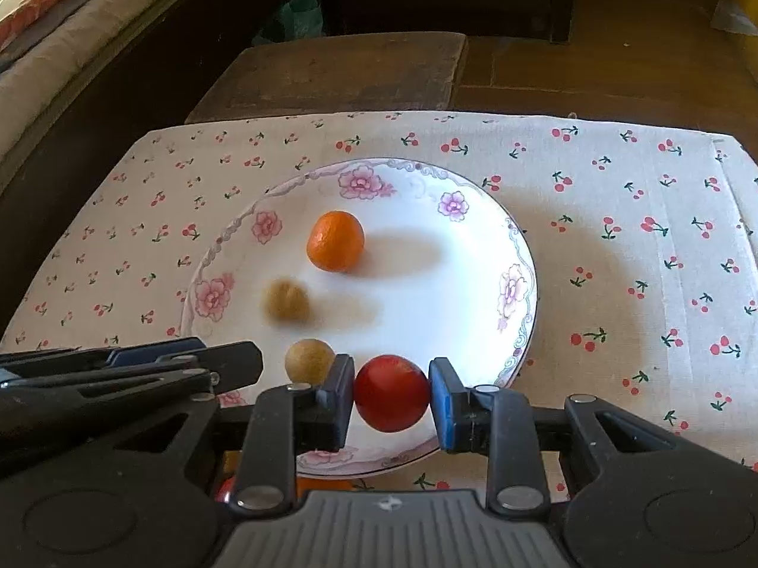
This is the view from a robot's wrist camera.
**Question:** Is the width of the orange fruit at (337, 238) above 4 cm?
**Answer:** nope

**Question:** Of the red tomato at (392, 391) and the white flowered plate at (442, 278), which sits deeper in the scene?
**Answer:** the white flowered plate

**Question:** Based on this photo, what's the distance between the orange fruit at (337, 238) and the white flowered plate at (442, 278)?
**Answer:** Somewhere around 6.0 cm.

